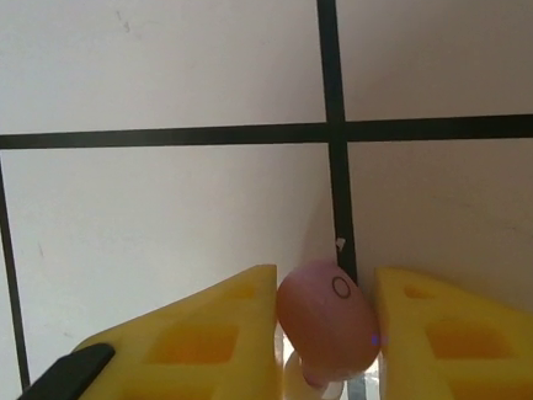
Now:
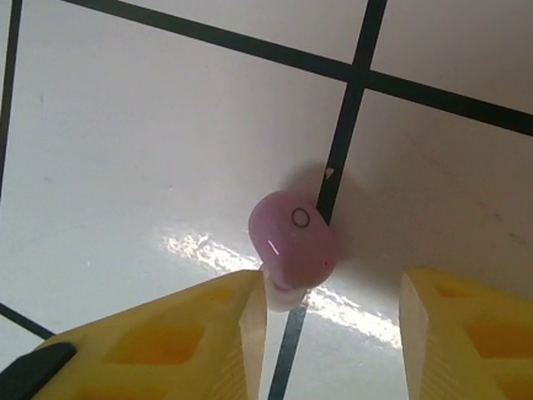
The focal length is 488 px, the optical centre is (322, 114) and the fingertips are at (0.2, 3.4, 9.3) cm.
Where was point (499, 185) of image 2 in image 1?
[524, 201]
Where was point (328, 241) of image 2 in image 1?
[369, 315]
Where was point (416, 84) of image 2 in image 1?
[397, 121]
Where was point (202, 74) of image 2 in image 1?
[187, 179]
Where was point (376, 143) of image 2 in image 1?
[377, 197]
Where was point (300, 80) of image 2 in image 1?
[282, 154]
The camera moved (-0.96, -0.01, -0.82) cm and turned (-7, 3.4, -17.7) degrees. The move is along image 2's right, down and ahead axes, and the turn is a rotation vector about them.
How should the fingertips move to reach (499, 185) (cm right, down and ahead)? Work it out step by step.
Same point in image 1: (524, 201)
Lens distortion: small
With the camera's turn undone = (524, 201) rotated by (7, -3.4, 17.7) degrees = (462, 191)
Disparity in x = 462 - 499 = -37 px
Pixels from centre = 462 - 322 = 140 px
Depth = (focal length * move right - pixels from centre * move ahead) / disparity = (488 * (-0.96) - 140 * (-0.82)) / (-37) = (-468.48 - (-114.8)) / (-37) = -353.68 / (-37) = 9.6 cm
Right of the camera = (x - centre x) * depth / focal length = (499 - 322) * 9.6 / 488 = 3.5 cm
Down from the camera = (y - centre y) * depth / focal length = (185 - 114) * 9.6 / 488 = 1.4 cm
From the fingertips = (right, down, depth) - fingertips = (3.5, 1.4, 9.6) - (0.2, 3.4, 9.3) = (3.3, -2.0, 0.3) cm
Between the fingers? maybe
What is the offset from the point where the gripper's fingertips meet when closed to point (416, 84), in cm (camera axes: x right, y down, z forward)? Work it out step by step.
Same point in image 1: (397, 121)
Lens distortion: small
With the camera's turn undone = (397, 121) rotated by (7, -3.4, 17.7) degrees = (372, 80)
Disparity in x = 372 - 416 = -44 px
Pixels from centre = 372 - 322 = 50 px
Depth = (focal length * move right - pixels from centre * move ahead) / disparity = (488 * (-0.96) - 50 * (-0.82)) / (-44) = (-468.48 - (-41)) / (-44) = -427.48 / (-44) = 9.7 cm
Right of the camera = (x - centre x) * depth / focal length = (416 - 322) * 9.7 / 488 = 1.9 cm
Down from the camera = (y - centre y) * depth / focal length = (84 - 114) * 9.7 / 488 = -0.6 cm
From the fingertips = (right, down, depth) - fingertips = (1.9, -0.6, 9.7) - (0.2, 3.4, 9.3) = (1.7, -4.0, 0.4) cm
Between the fingers? no
